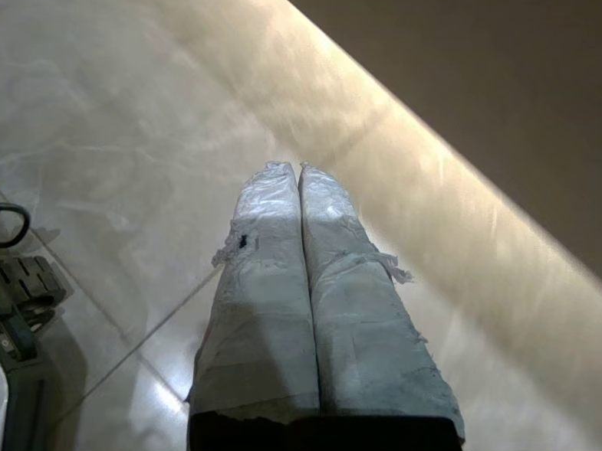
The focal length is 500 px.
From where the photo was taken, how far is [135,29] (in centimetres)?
63.8

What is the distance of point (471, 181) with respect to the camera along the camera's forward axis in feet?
2.06

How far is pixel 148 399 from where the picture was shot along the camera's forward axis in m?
0.60

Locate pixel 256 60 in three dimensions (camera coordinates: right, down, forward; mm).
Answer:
(-59, -216, 637)

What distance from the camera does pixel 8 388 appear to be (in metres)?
0.38

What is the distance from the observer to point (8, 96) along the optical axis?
0.62 metres

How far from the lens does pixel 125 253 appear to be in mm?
597

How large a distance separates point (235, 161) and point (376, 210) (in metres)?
0.18

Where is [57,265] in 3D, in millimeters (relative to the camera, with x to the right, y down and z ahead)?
(-309, 50, 600)

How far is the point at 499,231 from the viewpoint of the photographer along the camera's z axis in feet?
2.03

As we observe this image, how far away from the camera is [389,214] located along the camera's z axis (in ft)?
2.02

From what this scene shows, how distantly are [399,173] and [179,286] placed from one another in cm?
30.2

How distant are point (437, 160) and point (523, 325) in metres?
0.22

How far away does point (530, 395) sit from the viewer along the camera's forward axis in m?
0.61

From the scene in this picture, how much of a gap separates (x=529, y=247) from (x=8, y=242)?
2.112 feet

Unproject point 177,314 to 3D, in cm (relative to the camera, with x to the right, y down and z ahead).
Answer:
(-15.1, 10.8, 59.5)

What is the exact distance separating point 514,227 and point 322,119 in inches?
10.50

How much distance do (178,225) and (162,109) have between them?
154 mm
